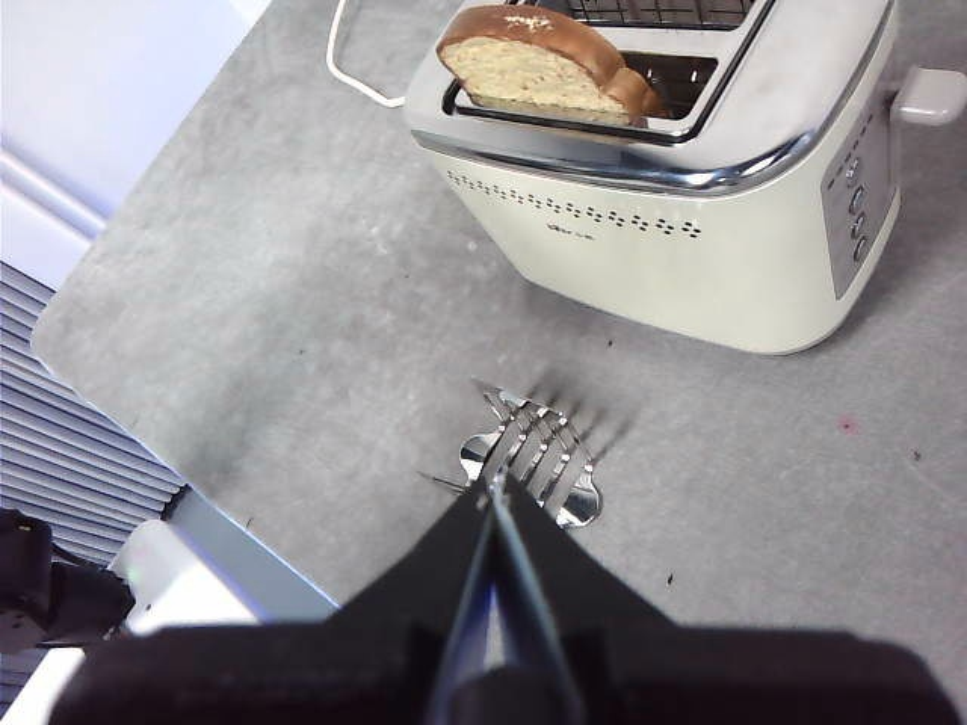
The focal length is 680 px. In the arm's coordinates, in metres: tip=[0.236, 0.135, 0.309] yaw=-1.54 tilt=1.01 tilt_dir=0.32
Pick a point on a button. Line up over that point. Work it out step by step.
Button: pixel (854, 169)
Spot straight below the gripper: (727, 713)
Gap right in the picture ≈ 0.110 m
Gap up in the picture ≈ 0.205 m
Picture right, in the arm's axes = (cos(yaw), sin(yaw)) = (cos(-1.54), sin(-1.54)) = (0.031, -1.000)
Picture up, in the arm's axes = (-sin(yaw), cos(yaw)) = (1.000, 0.031)
Move = gap right × picture right + gap up × picture up = 0.110 × (0.031, -1.000) + 0.205 × (1.000, 0.031) = (0.208, -0.104) m
Target = tip + move = (0.236, 0.135) + (0.208, -0.104) = (0.444, 0.031) m
Distance to move = √(0.208² + (-0.104)²) = 0.233 m
Already lined up (within 0.02 m)? 0.233 ≥ 0.02, so no
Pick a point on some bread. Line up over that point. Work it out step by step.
Bread: pixel (529, 59)
Spot straight below the gripper: (727, 713)
Gap right in the picture ≈ -0.016 m
Gap up in the picture ≈ 0.248 m
Picture right, in the arm's axes = (cos(yaw), sin(yaw)) = (cos(-1.54), sin(-1.54)) = (0.031, -1.000)
Picture up, in the arm's axes = (-sin(yaw), cos(yaw)) = (1.000, 0.031)
Move = gap right × picture right + gap up × picture up = -0.016 × (0.031, -1.000) + 0.248 × (1.000, 0.031) = (0.248, 0.024) m
Target = tip + move = (0.236, 0.135) + (0.248, 0.024) = (0.484, 0.159) m
Distance to move = √(0.248² + 0.024²) = 0.249 m
Already lined up (within 0.02 m)? 0.249 ≥ 0.02, so no
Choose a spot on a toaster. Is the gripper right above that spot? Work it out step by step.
Toaster: pixel (730, 219)
Spot straight below the gripper: (727, 713)
Gap right in the picture ≈ 0.053 m
Gap up in the picture ≈ 0.175 m
Picture right, in the arm's axes = (cos(yaw), sin(yaw)) = (cos(-1.54), sin(-1.54)) = (0.031, -1.000)
Picture up, in the arm's axes = (-sin(yaw), cos(yaw)) = (1.000, 0.031)
Move = gap right × picture right + gap up × picture up = 0.053 × (0.031, -1.000) + 0.175 × (1.000, 0.031) = (0.177, -0.048) m
Target = tip + move = (0.236, 0.135) + (0.177, -0.048) = (0.413, 0.087) m
Distance to move = √(0.177² + (-0.048)²) = 0.183 m
Lined up (within 0.02 m)? 0.183 ≥ 0.02, so no
